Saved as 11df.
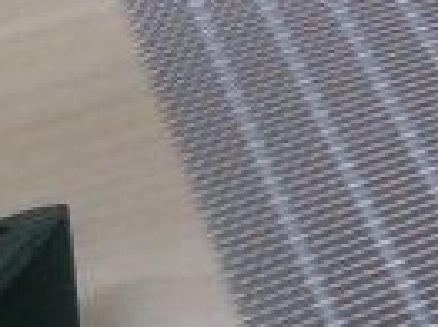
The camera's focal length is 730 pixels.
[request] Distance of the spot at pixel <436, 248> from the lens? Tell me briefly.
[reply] Close to 113 mm.
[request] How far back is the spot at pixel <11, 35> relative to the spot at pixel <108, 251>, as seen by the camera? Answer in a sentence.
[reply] It's 25 mm farther away.
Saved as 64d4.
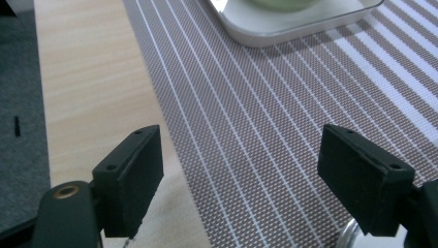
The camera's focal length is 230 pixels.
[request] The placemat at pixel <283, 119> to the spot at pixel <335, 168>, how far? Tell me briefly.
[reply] Close to 67 mm.
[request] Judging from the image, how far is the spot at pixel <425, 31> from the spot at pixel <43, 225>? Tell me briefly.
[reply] Around 288 mm.
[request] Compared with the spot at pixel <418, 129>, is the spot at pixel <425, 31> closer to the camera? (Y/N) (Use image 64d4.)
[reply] N
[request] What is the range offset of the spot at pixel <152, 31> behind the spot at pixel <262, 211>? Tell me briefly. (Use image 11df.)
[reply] Roughly 21 mm.
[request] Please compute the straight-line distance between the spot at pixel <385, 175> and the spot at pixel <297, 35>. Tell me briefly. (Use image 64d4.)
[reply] ~150 mm
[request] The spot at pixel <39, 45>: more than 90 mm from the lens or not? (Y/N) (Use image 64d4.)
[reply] Y
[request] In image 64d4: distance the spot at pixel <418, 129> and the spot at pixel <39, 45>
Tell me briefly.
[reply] 284 mm
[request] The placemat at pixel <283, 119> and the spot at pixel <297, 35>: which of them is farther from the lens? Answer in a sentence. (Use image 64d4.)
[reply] The spot at pixel <297, 35>, it's more distant.
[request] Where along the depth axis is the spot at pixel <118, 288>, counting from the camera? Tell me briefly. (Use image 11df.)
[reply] Maybe 113 mm.
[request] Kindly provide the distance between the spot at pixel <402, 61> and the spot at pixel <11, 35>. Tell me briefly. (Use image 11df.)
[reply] ~74 mm
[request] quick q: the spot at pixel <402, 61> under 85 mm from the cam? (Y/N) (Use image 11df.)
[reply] N
